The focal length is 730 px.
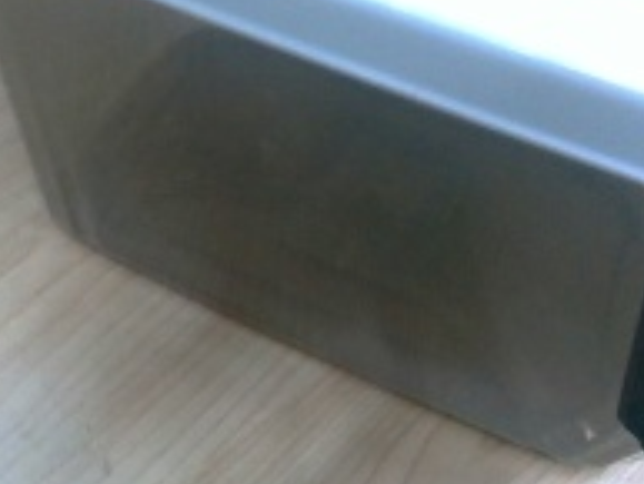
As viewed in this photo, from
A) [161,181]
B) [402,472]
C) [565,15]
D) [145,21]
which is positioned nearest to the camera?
[565,15]

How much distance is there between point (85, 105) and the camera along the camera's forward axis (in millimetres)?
168

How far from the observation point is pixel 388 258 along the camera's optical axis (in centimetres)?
16.7

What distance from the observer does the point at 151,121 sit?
0.535 ft

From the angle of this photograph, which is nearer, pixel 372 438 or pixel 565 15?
pixel 565 15

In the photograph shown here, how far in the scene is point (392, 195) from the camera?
0.151 metres

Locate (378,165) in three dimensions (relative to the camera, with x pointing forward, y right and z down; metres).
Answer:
(0.146, 0.010, -0.015)

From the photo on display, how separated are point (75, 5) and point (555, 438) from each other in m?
0.160

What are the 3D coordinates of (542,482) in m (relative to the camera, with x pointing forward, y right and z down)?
(0.206, 0.058, 0.065)

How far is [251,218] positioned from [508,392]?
78 millimetres

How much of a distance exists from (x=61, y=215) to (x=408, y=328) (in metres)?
0.109

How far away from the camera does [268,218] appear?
6.78 inches

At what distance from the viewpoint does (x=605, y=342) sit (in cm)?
16.1

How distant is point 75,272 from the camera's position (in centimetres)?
21.7

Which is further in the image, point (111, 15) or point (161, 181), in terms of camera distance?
point (161, 181)

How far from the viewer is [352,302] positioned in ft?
0.606

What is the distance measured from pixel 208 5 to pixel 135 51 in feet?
0.142

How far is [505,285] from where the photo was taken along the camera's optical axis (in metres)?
0.159

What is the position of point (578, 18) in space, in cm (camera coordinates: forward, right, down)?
(10.6, 3.4, -3.1)

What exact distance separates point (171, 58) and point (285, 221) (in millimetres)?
47

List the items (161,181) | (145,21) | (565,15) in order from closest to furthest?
(565,15), (145,21), (161,181)
